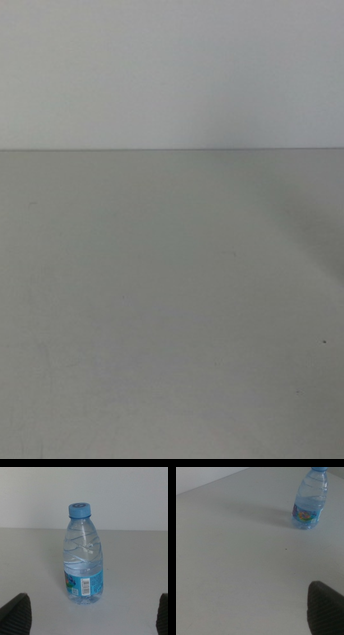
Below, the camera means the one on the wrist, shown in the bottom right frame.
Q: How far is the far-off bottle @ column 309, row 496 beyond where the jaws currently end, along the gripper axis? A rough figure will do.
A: Approximately 41 centimeters.
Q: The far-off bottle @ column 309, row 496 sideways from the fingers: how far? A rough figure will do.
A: Right 17 centimeters.
